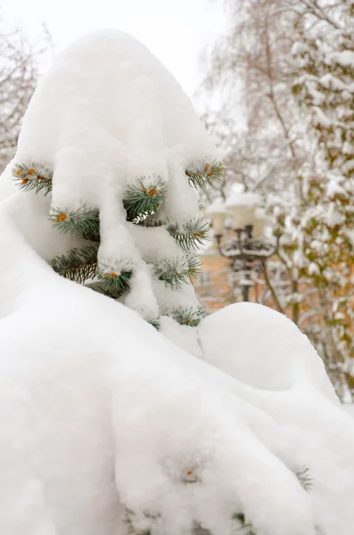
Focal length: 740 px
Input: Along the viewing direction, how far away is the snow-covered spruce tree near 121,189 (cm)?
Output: 206.0 centimeters.
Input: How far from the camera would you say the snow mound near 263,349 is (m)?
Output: 2.120 meters.
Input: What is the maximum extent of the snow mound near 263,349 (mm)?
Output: 416 millimeters.
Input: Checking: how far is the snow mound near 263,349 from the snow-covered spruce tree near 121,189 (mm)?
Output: 604 millimeters.
